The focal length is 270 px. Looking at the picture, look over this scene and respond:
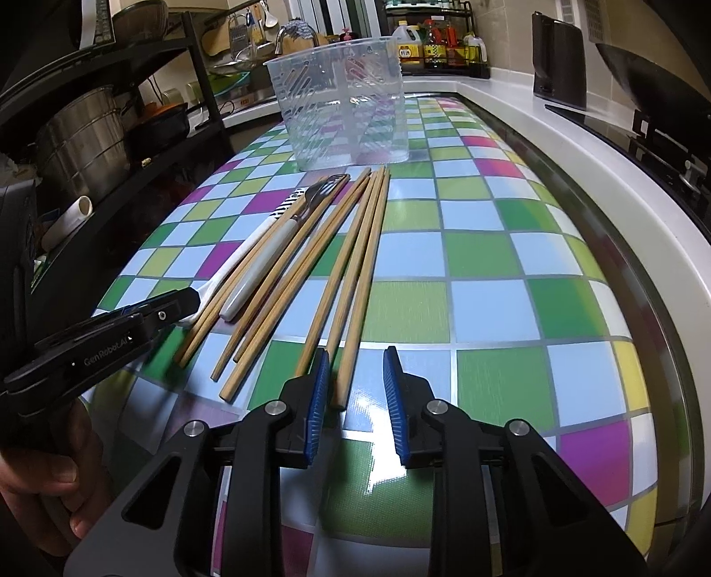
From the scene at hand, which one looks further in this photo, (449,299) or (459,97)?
(459,97)

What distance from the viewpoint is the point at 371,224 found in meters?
0.20

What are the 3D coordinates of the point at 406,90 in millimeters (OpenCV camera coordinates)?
(154, -601, 647)

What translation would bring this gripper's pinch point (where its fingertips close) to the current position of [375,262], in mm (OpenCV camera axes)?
(12, -55, 49)

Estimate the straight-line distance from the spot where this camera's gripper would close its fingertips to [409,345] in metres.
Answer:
0.03

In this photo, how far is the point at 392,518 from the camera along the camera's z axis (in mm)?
79

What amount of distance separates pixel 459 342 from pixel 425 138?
1.068 ft

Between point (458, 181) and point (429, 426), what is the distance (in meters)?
0.23

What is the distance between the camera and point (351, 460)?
0.10 meters

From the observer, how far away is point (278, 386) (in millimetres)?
129

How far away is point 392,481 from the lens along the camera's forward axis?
90mm

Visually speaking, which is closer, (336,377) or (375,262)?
(336,377)

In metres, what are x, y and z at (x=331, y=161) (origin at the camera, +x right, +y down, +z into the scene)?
(-0.028, -0.158, 0.306)

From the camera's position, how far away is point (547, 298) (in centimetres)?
13.3

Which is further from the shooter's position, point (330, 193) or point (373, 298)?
point (330, 193)

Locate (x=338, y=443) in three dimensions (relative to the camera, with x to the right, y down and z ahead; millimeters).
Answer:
(-7, 66, 106)

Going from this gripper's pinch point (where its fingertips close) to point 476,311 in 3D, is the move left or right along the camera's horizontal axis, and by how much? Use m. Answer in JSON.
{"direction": "right", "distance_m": 0.065}

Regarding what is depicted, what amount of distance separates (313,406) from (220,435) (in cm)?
3.2

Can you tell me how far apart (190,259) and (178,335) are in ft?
0.31

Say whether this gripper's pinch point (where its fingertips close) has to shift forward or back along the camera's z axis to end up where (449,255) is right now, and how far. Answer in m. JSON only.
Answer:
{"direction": "forward", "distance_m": 0.042}

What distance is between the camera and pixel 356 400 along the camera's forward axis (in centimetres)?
11.8

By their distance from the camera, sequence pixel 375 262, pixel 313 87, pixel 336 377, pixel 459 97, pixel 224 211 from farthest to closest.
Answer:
pixel 459 97, pixel 224 211, pixel 313 87, pixel 375 262, pixel 336 377

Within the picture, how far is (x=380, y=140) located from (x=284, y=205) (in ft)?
0.44

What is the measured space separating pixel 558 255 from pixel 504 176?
12.2 centimetres

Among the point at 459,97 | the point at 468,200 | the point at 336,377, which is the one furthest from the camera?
the point at 459,97

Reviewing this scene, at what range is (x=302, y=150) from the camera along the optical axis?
0.30 m

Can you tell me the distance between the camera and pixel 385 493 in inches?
3.42
